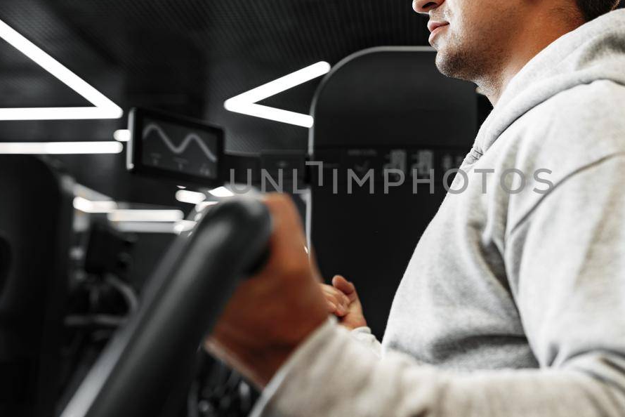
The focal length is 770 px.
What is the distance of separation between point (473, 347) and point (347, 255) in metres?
1.15

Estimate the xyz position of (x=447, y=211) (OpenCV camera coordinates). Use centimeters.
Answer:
(16, 0, 89)

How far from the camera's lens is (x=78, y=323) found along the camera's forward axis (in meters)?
4.17

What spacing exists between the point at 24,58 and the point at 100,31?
0.97 meters

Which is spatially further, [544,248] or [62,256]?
[62,256]

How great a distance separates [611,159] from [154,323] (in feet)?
1.37

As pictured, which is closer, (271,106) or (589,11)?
(589,11)

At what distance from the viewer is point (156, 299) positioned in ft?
1.40

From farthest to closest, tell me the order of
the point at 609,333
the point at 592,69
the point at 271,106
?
1. the point at 271,106
2. the point at 592,69
3. the point at 609,333

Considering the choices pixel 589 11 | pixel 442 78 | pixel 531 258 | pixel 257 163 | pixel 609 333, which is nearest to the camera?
pixel 609 333

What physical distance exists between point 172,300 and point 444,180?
5.15 feet

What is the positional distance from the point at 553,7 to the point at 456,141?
0.69 m

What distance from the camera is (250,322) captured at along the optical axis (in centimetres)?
52

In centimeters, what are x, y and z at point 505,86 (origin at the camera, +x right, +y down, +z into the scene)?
(37, -23, 145)

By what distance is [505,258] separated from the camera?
0.72m

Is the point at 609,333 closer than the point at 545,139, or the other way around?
the point at 609,333

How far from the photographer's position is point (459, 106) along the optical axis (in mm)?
2014

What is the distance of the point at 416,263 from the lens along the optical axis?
34.5 inches

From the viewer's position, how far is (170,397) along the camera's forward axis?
412 millimetres

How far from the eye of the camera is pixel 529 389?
0.54 metres

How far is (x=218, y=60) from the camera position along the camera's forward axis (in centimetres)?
641

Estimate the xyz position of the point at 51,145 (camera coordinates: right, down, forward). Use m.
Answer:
(-2.98, -0.73, 9.18)

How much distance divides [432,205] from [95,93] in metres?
5.88
